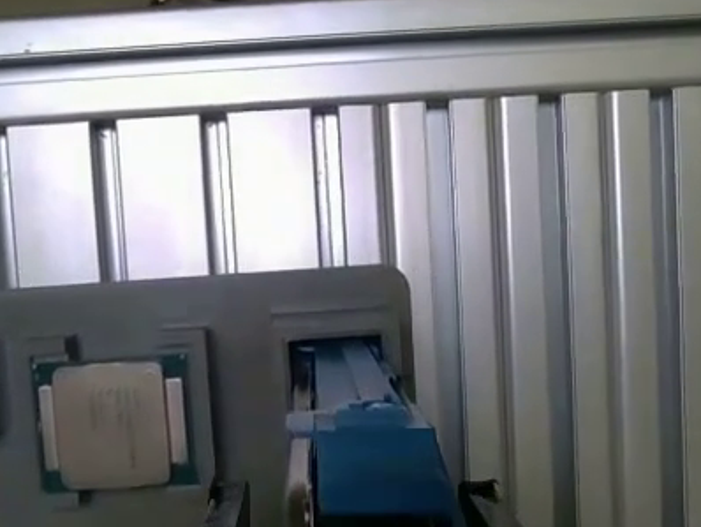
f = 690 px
1. Guess how far the point at (652,480) is from the lens.
Roughly 25.6 cm
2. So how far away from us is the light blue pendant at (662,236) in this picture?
I can't find the light blue pendant in this picture.
3. If you stretched a string from the point at (120,184) straight to the point at (23,143), how long would it be?
Roughly 3.7 cm
4. Give the pixel coordinates of the tray.
(245,305)
5. Can you see a small white-topped square chip?
Yes
